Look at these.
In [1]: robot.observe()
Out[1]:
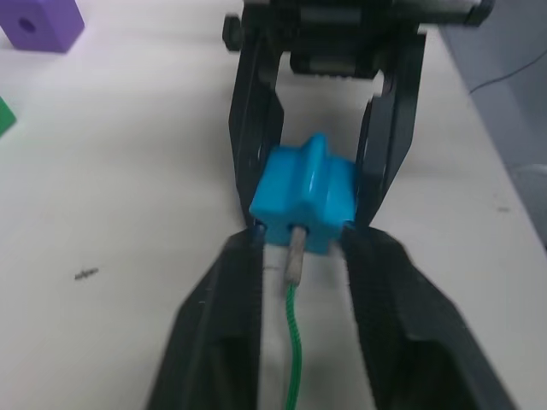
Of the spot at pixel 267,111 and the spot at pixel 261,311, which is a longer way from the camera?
spot at pixel 267,111

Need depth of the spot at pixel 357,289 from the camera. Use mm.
79

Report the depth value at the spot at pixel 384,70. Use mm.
121

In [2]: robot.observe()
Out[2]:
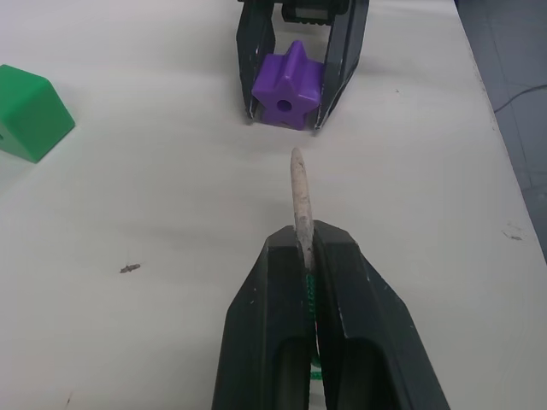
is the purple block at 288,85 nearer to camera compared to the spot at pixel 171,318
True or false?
false

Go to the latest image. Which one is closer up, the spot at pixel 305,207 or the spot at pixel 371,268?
spot at pixel 371,268

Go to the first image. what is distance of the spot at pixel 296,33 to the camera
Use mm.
118

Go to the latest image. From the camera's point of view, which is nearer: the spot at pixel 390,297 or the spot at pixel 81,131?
spot at pixel 390,297

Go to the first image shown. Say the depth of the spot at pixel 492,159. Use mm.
149

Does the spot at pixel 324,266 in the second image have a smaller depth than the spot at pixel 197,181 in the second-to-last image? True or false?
true

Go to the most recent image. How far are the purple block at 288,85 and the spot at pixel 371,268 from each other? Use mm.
106

